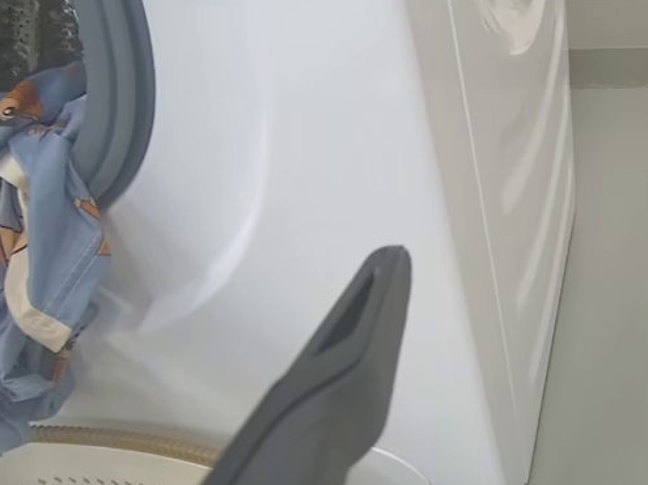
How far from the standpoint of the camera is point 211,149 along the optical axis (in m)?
0.34

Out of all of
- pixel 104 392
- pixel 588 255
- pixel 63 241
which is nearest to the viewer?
pixel 63 241

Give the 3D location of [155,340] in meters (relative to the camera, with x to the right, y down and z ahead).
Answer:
(-0.097, 0.059, 0.441)

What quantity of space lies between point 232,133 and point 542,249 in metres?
0.29

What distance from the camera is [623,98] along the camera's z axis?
3.129ft

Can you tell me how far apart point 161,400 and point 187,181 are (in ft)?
0.63

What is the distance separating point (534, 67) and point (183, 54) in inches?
10.53

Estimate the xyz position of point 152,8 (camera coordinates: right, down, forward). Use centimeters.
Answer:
(-7.0, -10.0, 30.3)

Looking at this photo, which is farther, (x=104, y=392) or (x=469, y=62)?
(x=104, y=392)

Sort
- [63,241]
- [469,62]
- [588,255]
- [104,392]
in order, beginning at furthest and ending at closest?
[588,255] → [104,392] → [63,241] → [469,62]

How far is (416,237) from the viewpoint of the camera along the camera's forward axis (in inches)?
11.77

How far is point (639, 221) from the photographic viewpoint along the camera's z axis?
693mm

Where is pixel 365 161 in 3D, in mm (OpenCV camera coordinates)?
(18, -34, 282)

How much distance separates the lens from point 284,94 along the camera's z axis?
10.95 inches

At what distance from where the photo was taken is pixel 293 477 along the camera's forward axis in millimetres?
71

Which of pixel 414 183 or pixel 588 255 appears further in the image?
pixel 588 255

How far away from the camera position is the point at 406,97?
254mm

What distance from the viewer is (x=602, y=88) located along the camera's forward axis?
3.197 ft

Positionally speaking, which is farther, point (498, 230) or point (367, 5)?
point (498, 230)

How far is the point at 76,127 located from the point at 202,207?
2.99 inches

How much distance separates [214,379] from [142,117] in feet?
0.59

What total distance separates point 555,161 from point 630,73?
0.48m

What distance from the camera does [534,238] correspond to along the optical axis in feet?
1.60
